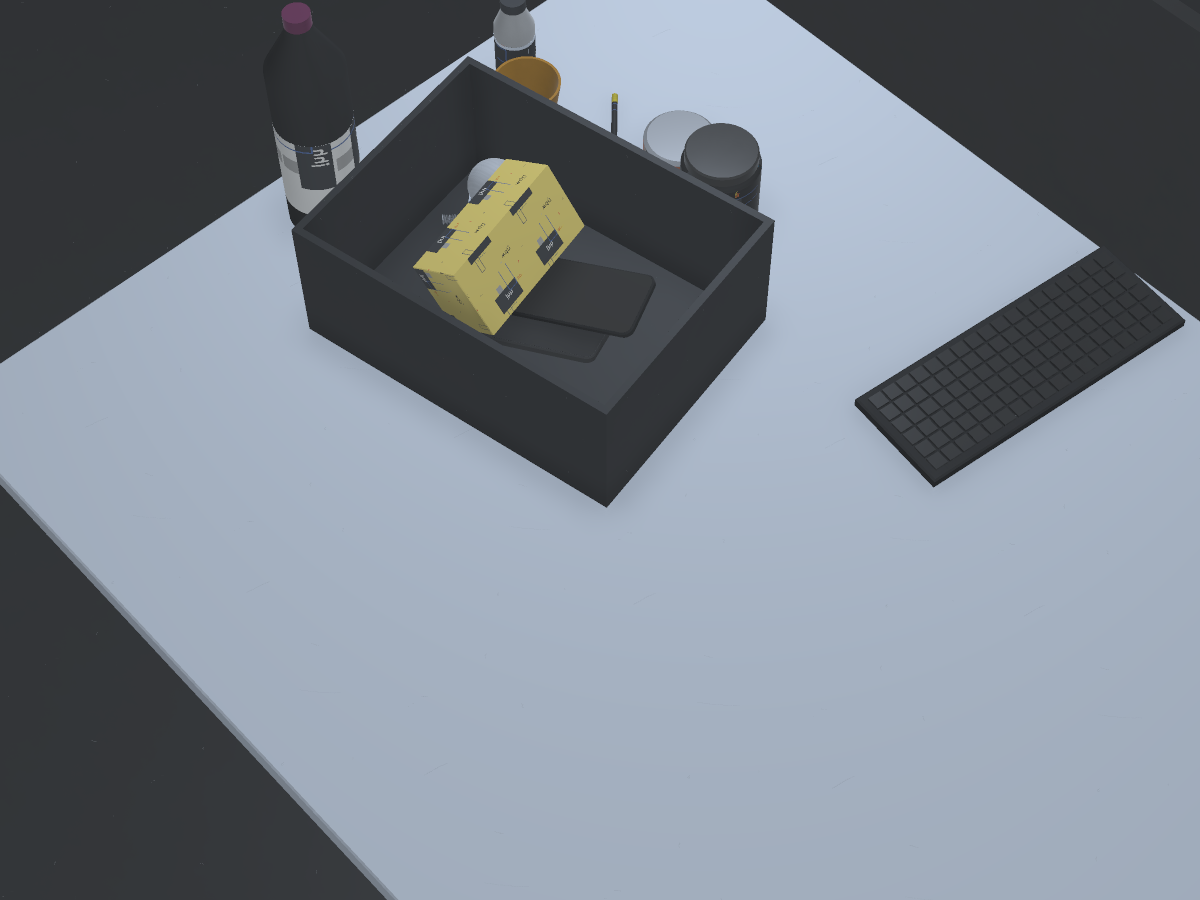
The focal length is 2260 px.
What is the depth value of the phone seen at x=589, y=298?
2.33m
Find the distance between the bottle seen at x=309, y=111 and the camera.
2.37m
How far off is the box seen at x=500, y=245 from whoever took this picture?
2.28m
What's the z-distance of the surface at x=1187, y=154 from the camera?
2.43m
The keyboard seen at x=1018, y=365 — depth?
2.43m
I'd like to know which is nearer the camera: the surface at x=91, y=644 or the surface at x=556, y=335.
the surface at x=556, y=335
